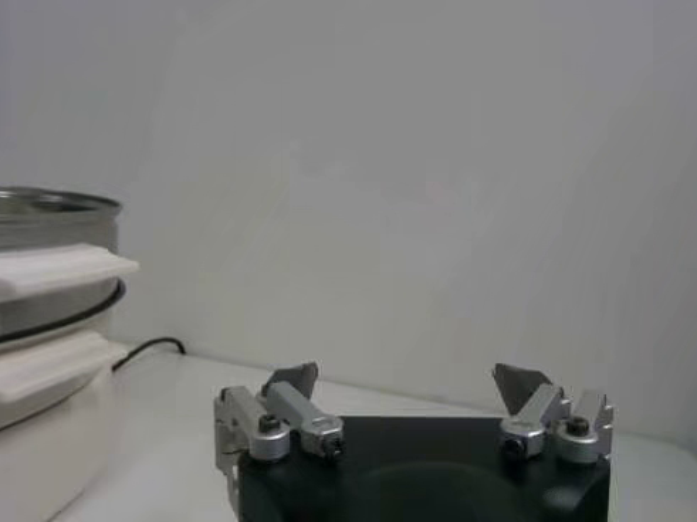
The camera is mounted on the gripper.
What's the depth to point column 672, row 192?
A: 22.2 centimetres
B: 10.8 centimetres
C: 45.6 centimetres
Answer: C
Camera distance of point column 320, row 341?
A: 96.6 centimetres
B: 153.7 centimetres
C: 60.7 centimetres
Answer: C
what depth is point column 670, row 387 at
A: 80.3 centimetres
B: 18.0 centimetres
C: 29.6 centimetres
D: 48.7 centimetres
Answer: D
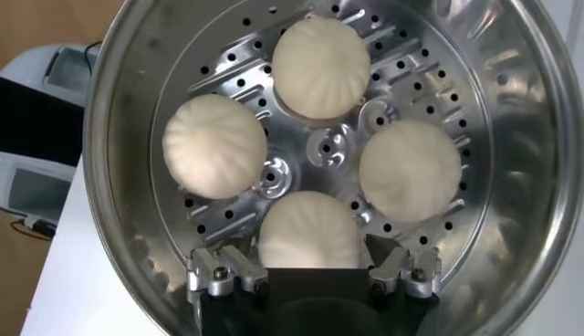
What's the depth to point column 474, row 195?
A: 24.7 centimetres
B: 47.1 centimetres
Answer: A
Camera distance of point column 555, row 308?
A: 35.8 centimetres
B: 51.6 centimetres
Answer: A
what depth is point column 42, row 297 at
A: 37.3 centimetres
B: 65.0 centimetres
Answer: A
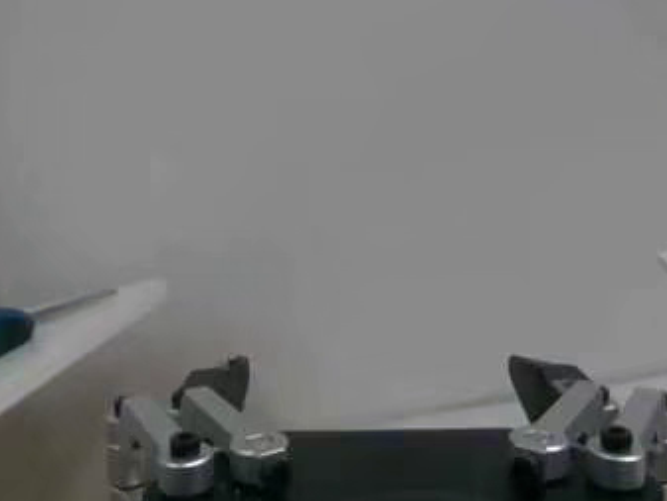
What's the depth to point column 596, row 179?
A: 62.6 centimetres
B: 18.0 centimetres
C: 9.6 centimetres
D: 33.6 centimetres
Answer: A
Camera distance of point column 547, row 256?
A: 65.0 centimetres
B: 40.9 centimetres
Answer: A
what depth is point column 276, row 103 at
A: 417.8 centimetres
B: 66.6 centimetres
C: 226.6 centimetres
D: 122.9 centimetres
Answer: B
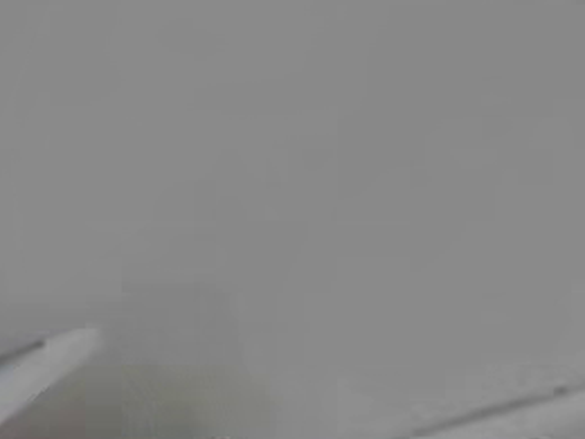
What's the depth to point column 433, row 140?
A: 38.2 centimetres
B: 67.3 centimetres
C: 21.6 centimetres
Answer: B
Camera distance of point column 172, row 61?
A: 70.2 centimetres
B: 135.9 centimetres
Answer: A
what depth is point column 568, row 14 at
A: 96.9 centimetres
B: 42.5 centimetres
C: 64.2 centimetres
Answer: C
